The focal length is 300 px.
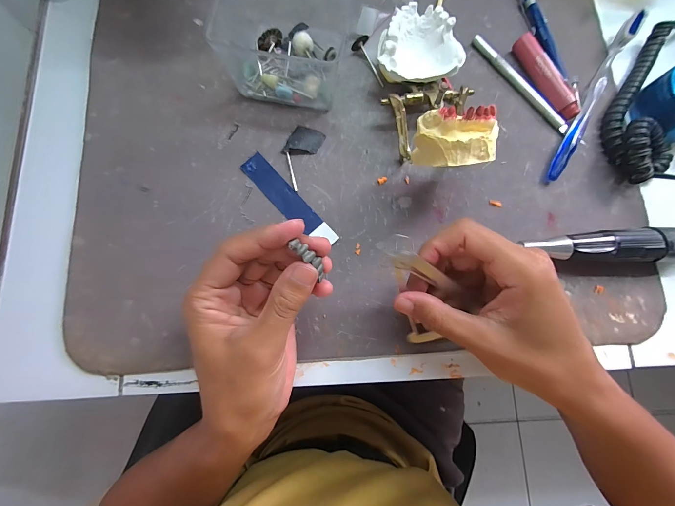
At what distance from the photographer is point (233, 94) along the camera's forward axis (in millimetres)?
264

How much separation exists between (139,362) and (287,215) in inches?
6.26

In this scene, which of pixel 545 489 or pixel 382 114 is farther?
pixel 545 489

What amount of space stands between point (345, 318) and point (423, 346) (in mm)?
64

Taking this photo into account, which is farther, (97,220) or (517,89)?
(517,89)

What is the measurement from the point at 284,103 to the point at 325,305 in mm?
180

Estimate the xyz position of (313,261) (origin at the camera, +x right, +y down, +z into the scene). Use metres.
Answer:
(-0.013, 0.005, 0.164)

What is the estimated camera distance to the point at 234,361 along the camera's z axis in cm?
16.4

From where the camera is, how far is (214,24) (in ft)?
0.698

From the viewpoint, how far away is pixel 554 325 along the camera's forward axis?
16.3 cm

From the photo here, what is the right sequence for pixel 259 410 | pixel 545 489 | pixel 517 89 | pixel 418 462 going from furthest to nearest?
pixel 545 489 → pixel 418 462 → pixel 517 89 → pixel 259 410

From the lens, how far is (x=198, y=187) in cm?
25.0

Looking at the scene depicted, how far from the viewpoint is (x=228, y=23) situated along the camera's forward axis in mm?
232

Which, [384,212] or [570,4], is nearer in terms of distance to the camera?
[384,212]

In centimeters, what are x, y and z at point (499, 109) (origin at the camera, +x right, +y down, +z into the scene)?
(15.0, -13.2, 27.3)

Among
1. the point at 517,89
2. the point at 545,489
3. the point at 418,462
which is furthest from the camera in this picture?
the point at 545,489

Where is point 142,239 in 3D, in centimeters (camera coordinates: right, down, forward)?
(-15.9, -1.1, 24.0)

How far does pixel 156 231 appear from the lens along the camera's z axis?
242mm

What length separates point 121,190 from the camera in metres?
0.246

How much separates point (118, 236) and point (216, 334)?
0.464 feet

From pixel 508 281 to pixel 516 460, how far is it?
3.610 ft

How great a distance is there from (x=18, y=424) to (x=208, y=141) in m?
0.517

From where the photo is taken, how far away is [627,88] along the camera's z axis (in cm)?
26.9
